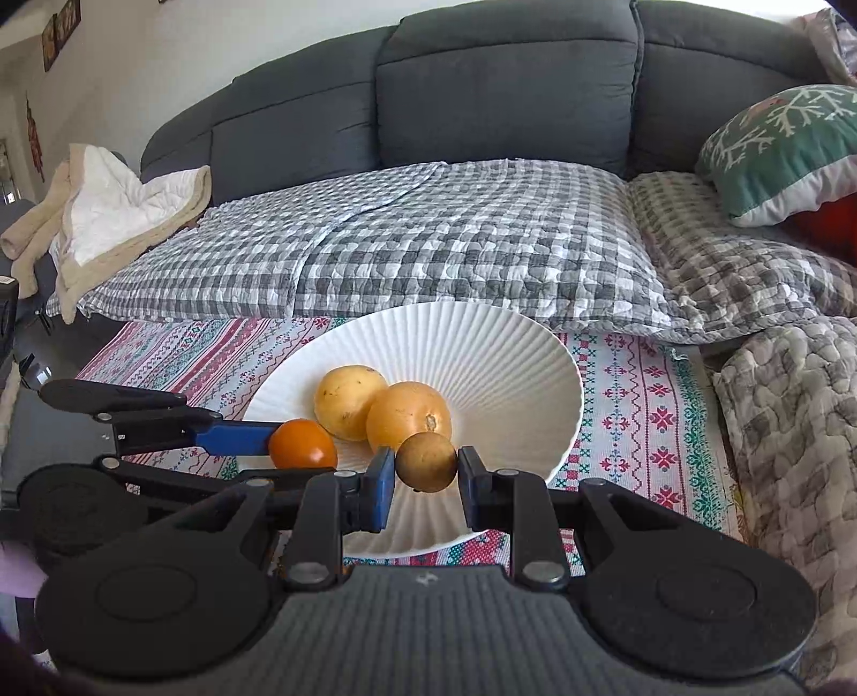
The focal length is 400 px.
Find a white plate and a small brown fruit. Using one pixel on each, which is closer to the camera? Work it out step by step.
White plate: pixel (507, 380), depth ≈ 25.4 cm
Small brown fruit: pixel (427, 462), depth ≈ 13.8 cm
Depths: 13.8 < 25.4
Closer: small brown fruit
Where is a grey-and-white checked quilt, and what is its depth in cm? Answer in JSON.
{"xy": [566, 245], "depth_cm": 33.3}
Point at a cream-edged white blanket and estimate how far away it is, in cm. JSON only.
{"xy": [96, 218], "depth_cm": 89.0}
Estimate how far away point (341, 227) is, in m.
0.462
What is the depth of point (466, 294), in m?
0.333
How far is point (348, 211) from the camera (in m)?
0.506
